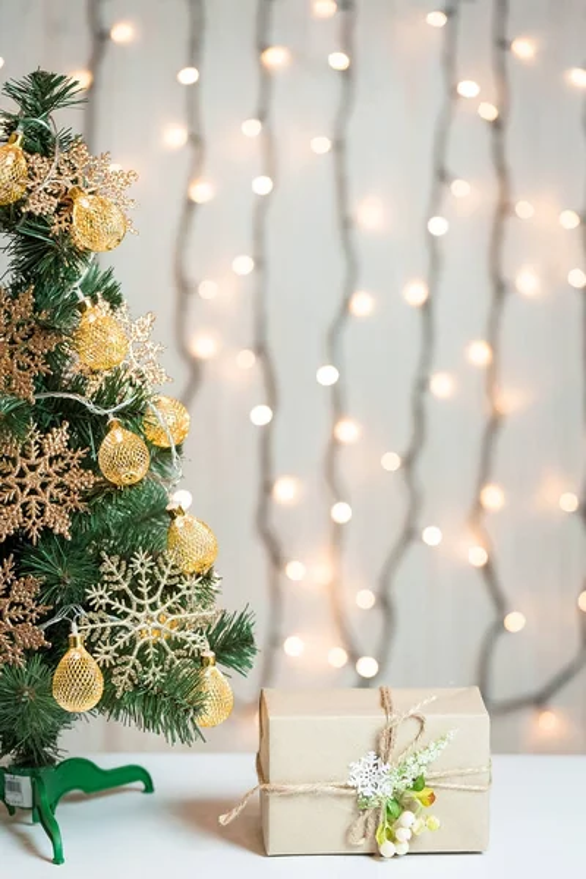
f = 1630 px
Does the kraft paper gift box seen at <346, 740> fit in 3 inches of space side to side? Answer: Nope.
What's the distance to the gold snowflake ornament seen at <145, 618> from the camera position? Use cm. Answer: 105.7 centimetres.
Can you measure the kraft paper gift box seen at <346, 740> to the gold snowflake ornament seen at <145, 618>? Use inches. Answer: 5.9 inches.
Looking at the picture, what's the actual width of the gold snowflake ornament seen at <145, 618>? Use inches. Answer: 3.8 inches.
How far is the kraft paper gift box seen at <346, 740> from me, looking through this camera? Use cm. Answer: 104.4 centimetres.
